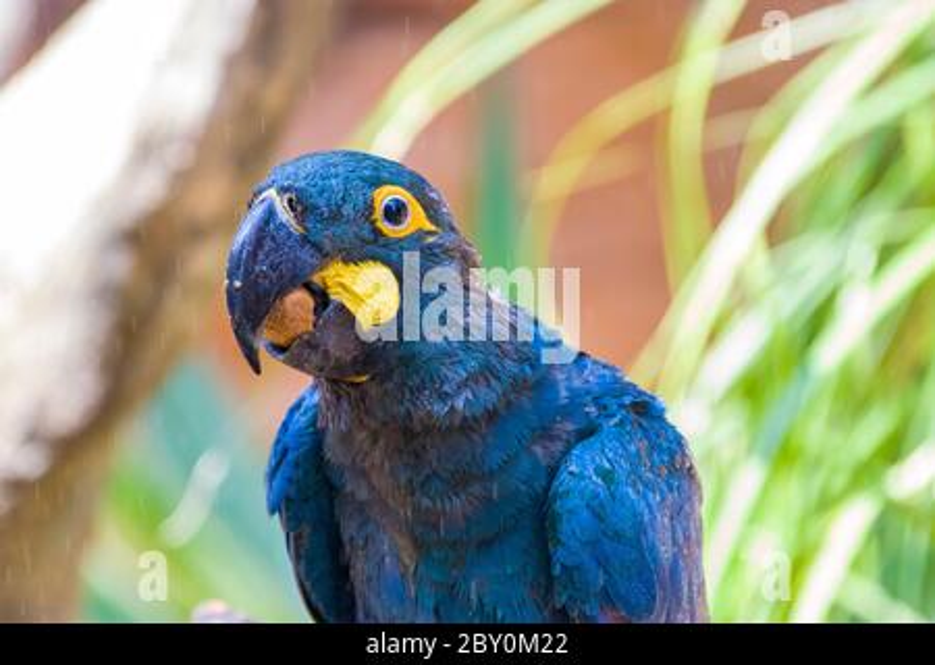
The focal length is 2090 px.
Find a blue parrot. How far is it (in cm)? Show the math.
Position in the image: (445, 422)
Edges: (250, 202), (632, 618)
Apparent size = √((632 − 250)² + (618 − 202)²) = 565 px
True size ≈ 21.0 cm
Distance = focal length × true size ÷ apparent size = 2090 × 21.0 ÷ 565 = 77.7 cm
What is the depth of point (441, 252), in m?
0.739
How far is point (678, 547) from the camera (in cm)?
80.5
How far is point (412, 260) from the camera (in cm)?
72.4
